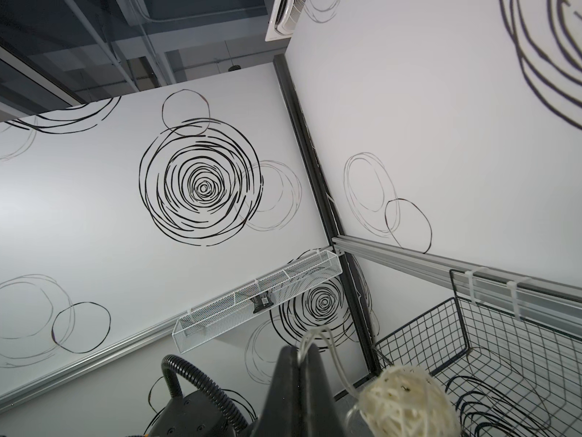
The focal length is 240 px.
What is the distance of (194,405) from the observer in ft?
0.76

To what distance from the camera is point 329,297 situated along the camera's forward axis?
0.78 metres

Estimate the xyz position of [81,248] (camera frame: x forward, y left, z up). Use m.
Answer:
(0.610, 0.510, -0.068)

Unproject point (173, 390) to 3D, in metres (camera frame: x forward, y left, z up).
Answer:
(0.264, 0.125, -0.171)

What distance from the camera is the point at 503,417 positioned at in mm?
410

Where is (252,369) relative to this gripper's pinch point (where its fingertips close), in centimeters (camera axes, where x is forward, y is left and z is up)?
(63.3, 11.5, -36.8)

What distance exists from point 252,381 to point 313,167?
0.62 metres

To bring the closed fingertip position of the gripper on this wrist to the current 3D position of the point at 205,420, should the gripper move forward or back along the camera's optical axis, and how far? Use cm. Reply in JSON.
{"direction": "forward", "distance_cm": 11.8}

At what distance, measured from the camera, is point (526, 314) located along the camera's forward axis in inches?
10.54

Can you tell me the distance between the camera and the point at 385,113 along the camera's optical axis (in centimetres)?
41.6

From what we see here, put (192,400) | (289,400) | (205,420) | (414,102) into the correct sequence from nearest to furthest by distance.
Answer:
1. (289,400)
2. (205,420)
3. (192,400)
4. (414,102)

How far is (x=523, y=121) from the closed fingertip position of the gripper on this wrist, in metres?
0.31

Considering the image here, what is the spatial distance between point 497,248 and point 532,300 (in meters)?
0.07

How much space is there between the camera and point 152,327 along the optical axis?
0.65m

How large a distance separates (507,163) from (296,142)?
54.5 cm

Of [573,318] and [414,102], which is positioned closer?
[573,318]

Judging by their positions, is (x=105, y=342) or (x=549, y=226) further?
(x=105, y=342)

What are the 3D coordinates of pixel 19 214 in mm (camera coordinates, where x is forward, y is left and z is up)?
(576, 622, 9)

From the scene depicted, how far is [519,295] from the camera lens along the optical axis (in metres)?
0.27

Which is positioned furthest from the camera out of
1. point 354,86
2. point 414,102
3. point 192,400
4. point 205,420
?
point 354,86

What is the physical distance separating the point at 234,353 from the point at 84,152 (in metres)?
0.62

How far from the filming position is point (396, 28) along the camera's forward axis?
1.106 feet

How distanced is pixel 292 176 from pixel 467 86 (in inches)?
19.80

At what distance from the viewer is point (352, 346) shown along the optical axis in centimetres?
80.8

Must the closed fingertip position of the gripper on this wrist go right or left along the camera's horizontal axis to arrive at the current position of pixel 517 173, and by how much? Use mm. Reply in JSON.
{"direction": "right", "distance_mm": 249}

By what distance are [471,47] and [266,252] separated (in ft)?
1.98
